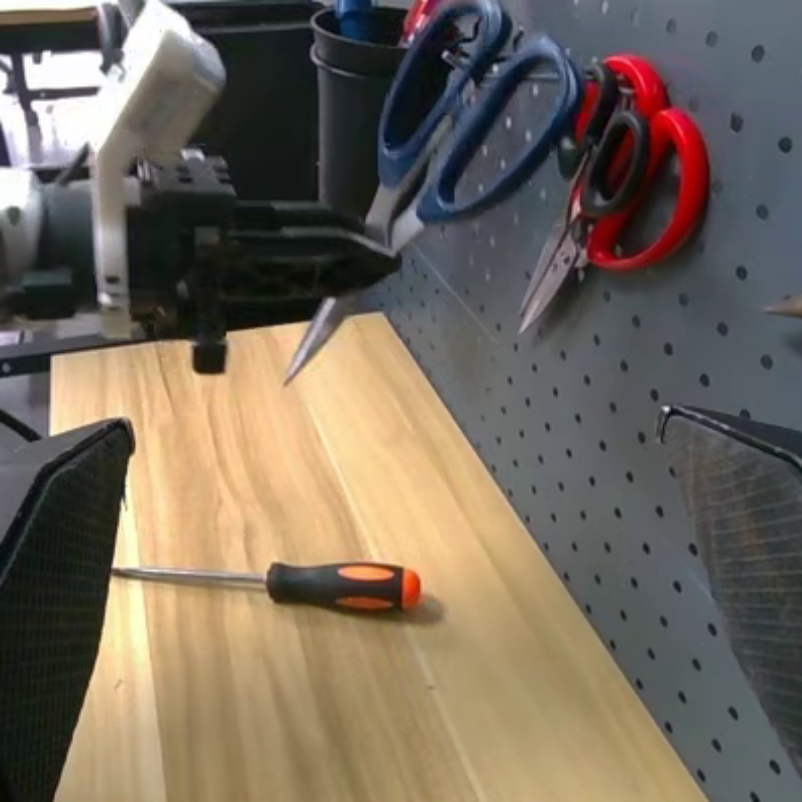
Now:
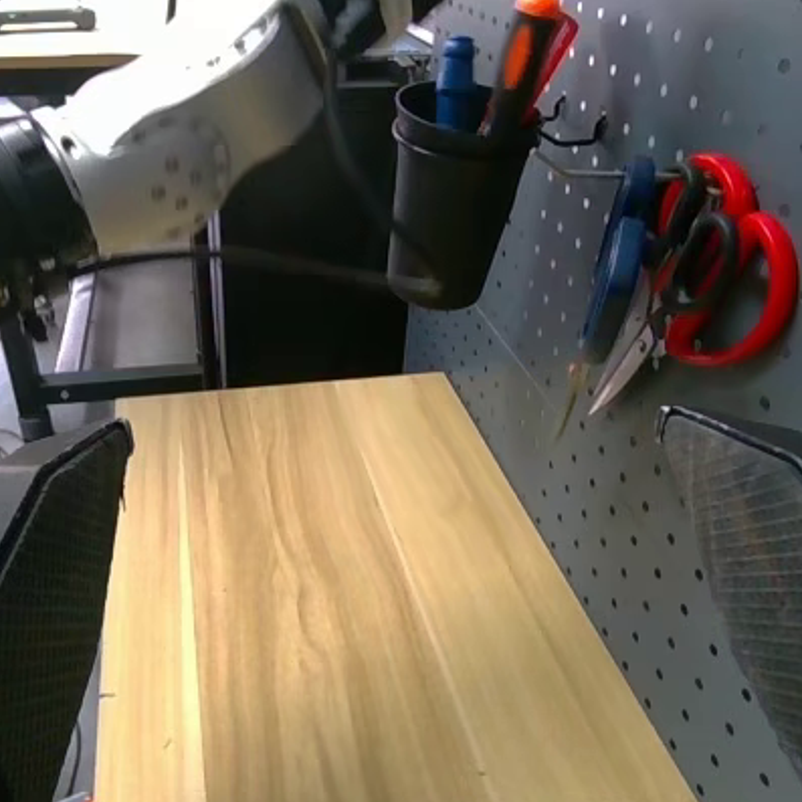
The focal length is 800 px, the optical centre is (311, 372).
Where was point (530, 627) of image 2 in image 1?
[474, 547]
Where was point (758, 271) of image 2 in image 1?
[671, 169]
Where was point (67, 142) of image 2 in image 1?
moved
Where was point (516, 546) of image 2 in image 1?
[458, 473]
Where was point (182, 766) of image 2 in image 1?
[134, 703]
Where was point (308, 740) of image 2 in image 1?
[259, 669]
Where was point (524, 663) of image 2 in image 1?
[469, 582]
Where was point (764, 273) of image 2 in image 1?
[677, 170]
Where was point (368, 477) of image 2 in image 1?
[310, 417]
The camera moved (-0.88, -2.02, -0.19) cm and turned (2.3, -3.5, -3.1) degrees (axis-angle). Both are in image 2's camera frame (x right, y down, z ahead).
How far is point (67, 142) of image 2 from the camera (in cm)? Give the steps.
Same point in image 1: it moved, so can't triangulate
Estimated depth ≈ 28.6 cm
